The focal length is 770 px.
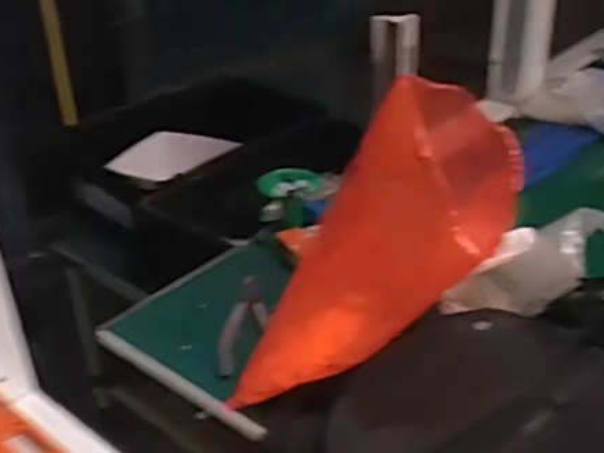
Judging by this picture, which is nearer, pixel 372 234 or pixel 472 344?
pixel 372 234

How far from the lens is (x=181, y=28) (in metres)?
1.755

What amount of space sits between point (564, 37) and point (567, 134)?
3.431 ft

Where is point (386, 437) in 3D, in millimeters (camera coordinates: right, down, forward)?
(66, 164, 600)

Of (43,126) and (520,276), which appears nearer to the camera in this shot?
(520,276)

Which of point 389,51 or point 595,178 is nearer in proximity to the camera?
point 389,51

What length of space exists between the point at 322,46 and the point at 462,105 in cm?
90.8

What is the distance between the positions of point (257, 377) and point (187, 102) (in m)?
1.122

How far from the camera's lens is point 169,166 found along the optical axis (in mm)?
1543

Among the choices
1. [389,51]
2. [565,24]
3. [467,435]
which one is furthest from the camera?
[565,24]

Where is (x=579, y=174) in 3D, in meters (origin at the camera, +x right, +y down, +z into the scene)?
(0.405, -0.076, 1.117)

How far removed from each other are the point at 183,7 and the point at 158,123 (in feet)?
0.871

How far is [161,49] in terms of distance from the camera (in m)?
1.805

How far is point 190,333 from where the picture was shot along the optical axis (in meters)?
0.777

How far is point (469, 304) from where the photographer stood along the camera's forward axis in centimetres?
74.2

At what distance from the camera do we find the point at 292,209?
92.7 cm

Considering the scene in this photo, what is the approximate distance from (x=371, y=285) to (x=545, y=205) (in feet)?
2.223

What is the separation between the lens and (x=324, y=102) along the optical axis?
151.7cm

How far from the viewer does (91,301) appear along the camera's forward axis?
5.075 feet

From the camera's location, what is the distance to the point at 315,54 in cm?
153.2

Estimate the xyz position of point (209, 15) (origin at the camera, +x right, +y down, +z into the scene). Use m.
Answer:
(-0.203, -0.463, 1.711)

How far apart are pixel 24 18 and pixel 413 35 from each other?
1202mm

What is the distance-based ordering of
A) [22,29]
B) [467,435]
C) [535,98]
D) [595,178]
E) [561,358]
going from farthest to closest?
[22,29], [535,98], [595,178], [561,358], [467,435]
